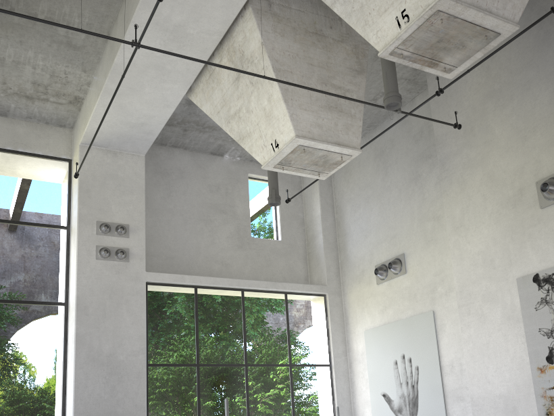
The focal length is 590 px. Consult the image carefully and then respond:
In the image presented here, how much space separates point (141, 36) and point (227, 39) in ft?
6.86

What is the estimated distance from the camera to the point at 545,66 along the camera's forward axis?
32.4 feet

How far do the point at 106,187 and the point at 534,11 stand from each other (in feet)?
28.6

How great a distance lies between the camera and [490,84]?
428 inches

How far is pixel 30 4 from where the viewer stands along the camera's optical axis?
10114mm

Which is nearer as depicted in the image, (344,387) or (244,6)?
(244,6)

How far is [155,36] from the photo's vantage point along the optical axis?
9.82 meters

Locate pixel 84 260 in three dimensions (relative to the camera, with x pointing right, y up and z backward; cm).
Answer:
(-390, -107, -1199)

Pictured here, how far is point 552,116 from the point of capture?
9.57m

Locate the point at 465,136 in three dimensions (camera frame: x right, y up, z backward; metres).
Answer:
(3.48, 1.29, -11.20)

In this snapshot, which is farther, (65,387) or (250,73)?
(65,387)

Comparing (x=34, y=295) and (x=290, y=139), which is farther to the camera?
(x=34, y=295)

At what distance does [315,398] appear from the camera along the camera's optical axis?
109 feet

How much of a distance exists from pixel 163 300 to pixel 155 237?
1940 centimetres

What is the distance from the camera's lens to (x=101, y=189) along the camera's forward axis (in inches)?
501

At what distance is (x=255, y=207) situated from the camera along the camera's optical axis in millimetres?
41316

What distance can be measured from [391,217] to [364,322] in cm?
254

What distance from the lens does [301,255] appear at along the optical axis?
51.0 ft

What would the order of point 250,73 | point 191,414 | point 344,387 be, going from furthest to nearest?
point 191,414 > point 344,387 > point 250,73

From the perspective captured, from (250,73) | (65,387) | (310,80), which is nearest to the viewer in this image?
(250,73)

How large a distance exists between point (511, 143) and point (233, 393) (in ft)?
76.8

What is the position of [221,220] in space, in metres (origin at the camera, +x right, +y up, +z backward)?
(-1.38, -0.31, -14.77)

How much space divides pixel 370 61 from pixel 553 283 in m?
5.58
